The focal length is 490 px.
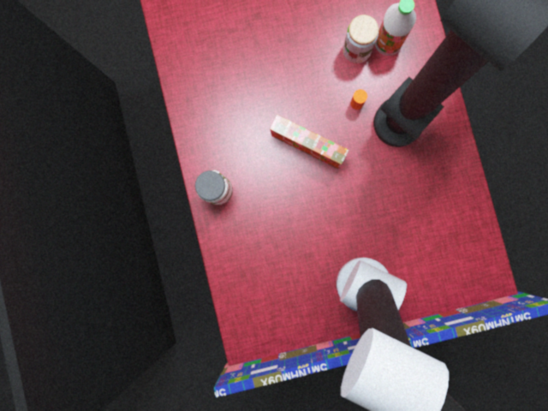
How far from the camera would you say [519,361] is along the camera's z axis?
175.9 centimetres

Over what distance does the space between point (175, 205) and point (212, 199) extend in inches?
32.67

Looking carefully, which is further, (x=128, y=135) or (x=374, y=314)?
(x=128, y=135)

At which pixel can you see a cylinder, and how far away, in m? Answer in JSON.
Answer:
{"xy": [359, 99], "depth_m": 1.112}

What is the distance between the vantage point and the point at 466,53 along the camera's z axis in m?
0.627

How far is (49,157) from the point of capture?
46.42 inches

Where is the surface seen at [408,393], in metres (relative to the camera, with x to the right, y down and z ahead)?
(0.161, 0.225, 0.579)

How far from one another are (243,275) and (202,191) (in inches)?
9.45

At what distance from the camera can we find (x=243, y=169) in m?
1.178

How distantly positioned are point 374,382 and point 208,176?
1.990 ft

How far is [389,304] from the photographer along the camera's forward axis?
2.686 ft

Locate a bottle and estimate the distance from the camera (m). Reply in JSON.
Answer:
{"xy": [396, 27], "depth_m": 1.036}

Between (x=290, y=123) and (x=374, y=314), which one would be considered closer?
(x=374, y=314)

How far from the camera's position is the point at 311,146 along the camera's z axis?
1088mm

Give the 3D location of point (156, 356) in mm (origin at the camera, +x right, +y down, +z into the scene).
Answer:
(-376, 483, 1563)

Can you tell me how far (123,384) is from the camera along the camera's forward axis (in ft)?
4.163

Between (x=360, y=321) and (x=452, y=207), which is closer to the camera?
(x=360, y=321)

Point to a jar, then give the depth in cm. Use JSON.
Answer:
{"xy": [360, 38], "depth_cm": 105.6}

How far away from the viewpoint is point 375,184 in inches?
45.74

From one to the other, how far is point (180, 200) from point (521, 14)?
1.471 m
